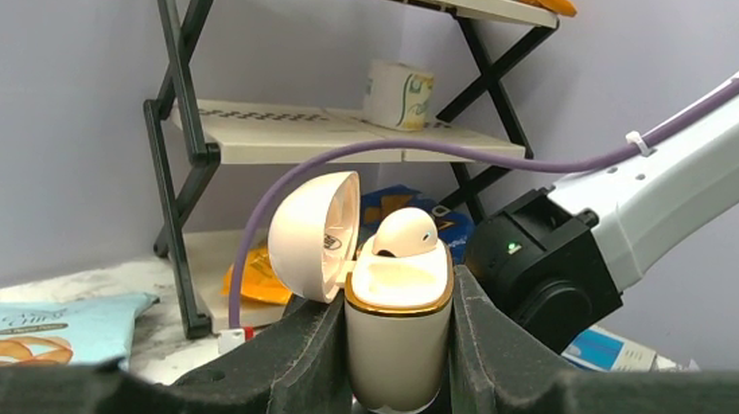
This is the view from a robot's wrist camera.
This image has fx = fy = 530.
Q: Which one's nearer, the charging case or the earbud located at (405, 233)?
A: charging case
Q: Hey, how wide's the earbud located at (405, 233)? (Unit: millimeters) Roughly is fine.
A: 15
